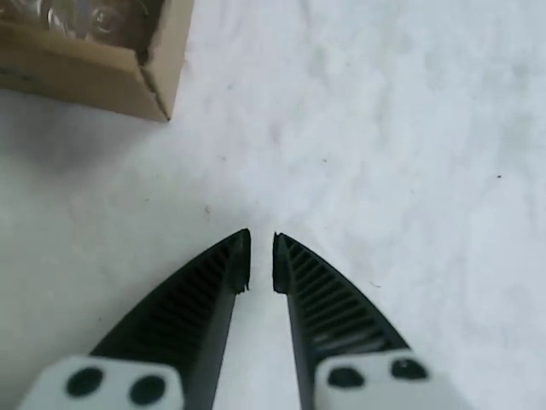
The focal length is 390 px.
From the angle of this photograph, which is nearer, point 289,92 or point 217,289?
point 217,289

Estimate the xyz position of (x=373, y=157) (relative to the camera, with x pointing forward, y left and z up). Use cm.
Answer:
(15.2, -4.1, 1.7)

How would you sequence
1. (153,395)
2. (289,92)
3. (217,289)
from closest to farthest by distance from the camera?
(153,395)
(217,289)
(289,92)

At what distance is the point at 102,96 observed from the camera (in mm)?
117

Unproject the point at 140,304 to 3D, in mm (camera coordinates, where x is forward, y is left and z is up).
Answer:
(98, 33, -26)

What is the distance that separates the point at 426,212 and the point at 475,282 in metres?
0.034

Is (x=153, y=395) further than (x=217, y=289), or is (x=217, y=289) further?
(x=217, y=289)

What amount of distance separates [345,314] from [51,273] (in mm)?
102

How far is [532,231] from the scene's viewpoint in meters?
0.159

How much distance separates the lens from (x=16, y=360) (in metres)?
0.132

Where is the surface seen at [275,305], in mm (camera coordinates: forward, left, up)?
(144, -3, -39)

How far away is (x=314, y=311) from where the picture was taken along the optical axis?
0.320 feet

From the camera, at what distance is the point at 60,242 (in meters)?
0.136

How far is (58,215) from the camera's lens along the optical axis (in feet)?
0.447

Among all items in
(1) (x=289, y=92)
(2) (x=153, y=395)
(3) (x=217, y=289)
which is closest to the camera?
(2) (x=153, y=395)

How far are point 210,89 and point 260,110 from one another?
0.067 feet

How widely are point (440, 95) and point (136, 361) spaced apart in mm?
145

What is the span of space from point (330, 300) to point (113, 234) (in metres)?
0.082

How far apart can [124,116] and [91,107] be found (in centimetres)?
1.2

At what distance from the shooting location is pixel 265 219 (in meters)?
0.145

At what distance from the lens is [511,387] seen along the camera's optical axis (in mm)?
155

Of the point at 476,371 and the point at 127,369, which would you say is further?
the point at 476,371

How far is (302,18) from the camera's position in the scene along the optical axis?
5.94 inches
